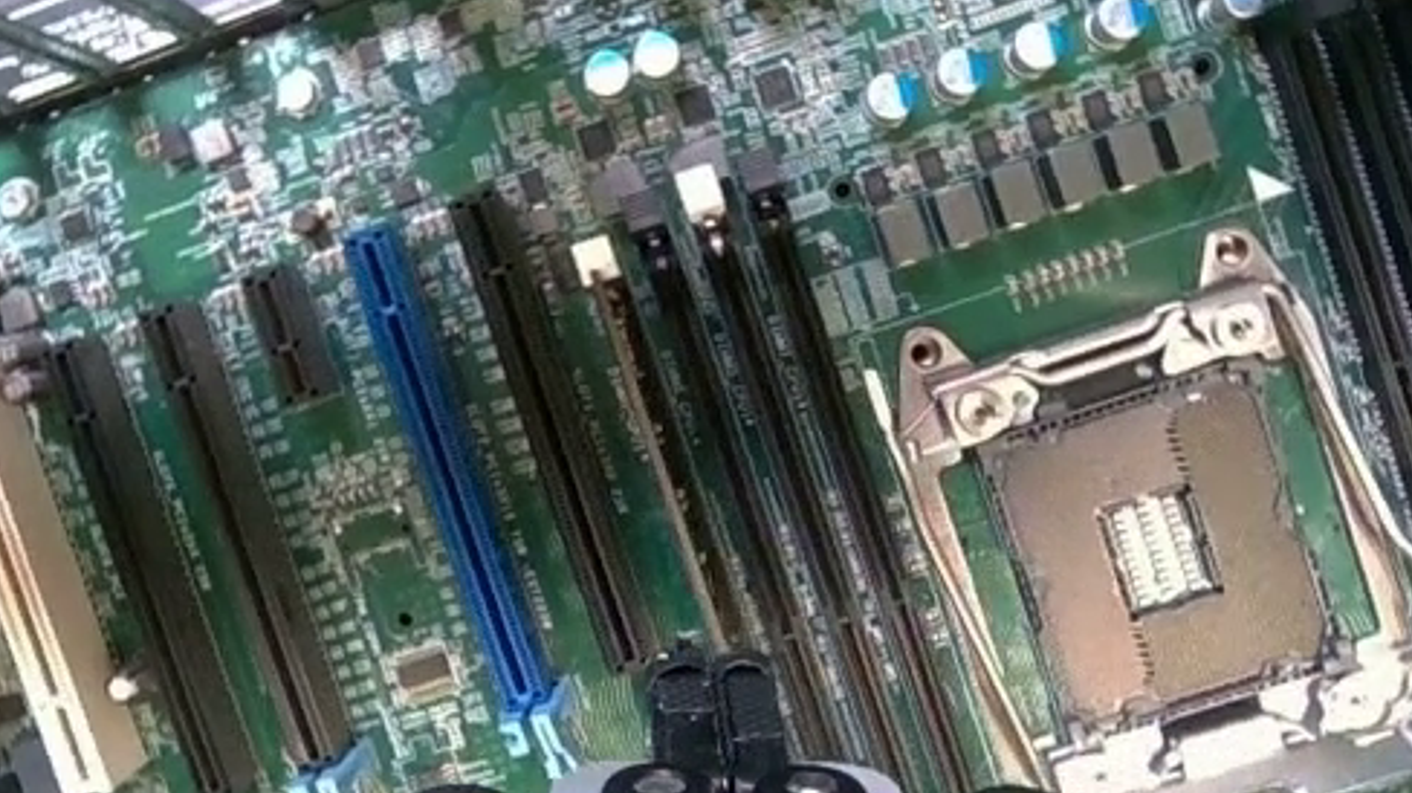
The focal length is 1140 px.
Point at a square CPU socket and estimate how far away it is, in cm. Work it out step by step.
Location: (1158, 551)
Edge pixels: (1111, 406), (1211, 705)
Span in pixels = sqrt((1211 - 1111)**2 + (705 - 406)**2) = 315 px
True span ~ 5.7 cm
Depth = focal length * true span / span in pixels = 1140 * 5.7 / 315 = 20.6 cm
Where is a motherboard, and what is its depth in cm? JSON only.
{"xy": [811, 261], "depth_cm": 20.6}
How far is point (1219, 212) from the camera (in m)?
0.200
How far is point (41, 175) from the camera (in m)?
0.216
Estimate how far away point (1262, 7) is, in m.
0.198
